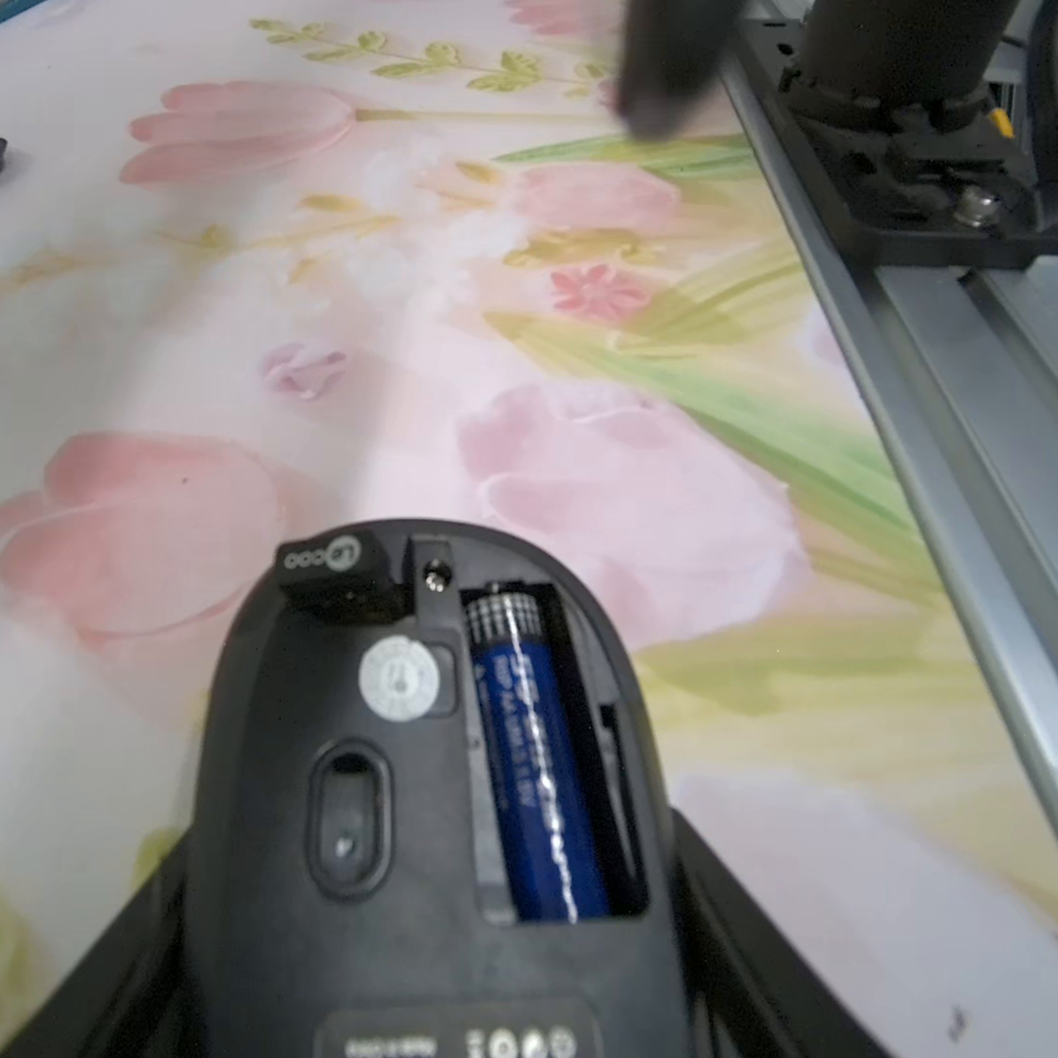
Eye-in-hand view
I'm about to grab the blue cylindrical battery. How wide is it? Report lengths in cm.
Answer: 1.0 cm
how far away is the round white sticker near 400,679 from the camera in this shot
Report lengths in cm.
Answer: 7.9 cm
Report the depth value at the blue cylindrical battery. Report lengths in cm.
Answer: 6.9 cm
